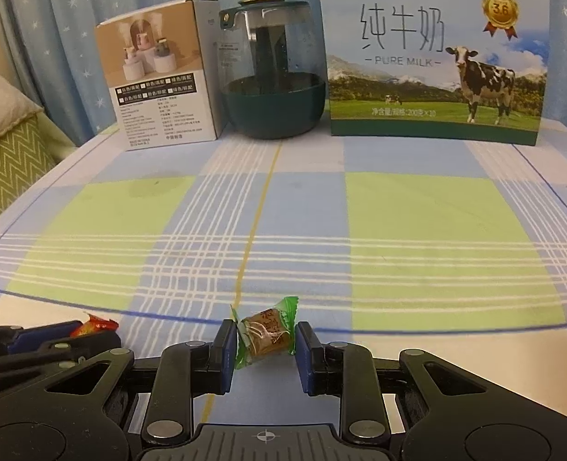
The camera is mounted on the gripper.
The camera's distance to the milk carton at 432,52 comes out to 31 centimeters.
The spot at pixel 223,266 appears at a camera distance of 24 centimeters.
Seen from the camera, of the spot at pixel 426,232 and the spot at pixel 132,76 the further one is the spot at pixel 132,76.
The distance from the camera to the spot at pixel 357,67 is 34 centimeters.
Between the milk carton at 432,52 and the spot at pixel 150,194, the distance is 33 centimeters.
